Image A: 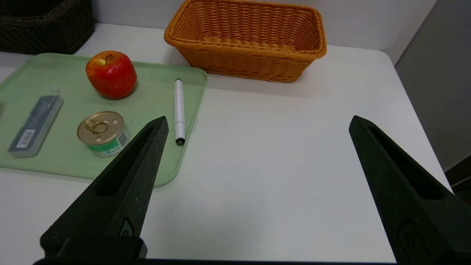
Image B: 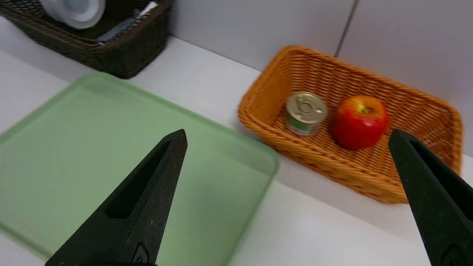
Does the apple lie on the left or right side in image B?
right
